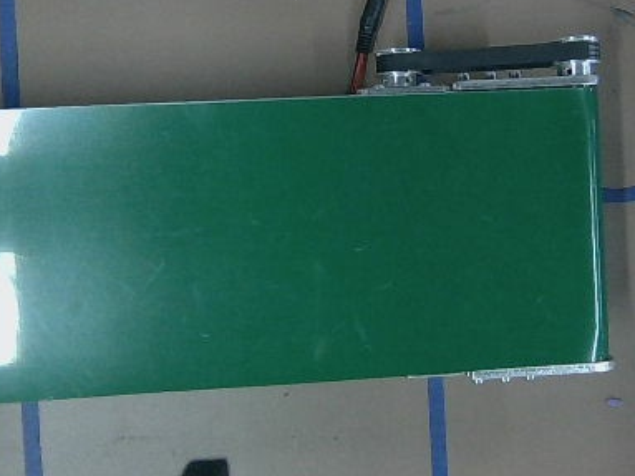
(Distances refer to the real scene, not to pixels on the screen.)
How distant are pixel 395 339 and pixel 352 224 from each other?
0.07 metres

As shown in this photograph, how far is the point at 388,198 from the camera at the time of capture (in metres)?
0.41

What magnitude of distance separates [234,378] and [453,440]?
15.5cm

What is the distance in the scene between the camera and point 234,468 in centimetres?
48.9

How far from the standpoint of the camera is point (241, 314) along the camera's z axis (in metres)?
0.41

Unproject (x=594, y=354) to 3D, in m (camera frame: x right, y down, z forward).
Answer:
(0.150, 0.063, 0.407)

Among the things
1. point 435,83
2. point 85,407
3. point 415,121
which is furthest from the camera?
point 85,407

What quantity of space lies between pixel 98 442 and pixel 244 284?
0.15 meters

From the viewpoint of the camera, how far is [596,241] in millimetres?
403

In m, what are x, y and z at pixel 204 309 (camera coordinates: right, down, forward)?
(-0.058, 0.037, 0.416)

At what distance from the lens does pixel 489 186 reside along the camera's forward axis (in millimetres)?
404

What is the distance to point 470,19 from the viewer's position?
1.513ft

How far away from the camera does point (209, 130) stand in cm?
40.7

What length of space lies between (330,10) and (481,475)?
0.30 m

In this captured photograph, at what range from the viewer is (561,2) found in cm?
45.9

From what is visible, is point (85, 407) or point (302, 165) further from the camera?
point (85, 407)

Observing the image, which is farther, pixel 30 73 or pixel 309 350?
pixel 30 73

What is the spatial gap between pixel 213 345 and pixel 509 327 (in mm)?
158

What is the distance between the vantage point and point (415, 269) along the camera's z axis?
1.344 feet

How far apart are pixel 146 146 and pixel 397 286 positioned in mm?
150

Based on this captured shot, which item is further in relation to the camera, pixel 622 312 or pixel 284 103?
pixel 622 312

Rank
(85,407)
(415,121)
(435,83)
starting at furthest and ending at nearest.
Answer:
(85,407), (435,83), (415,121)

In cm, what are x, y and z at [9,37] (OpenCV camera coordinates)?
(-18.1, -11.9, 46.8)
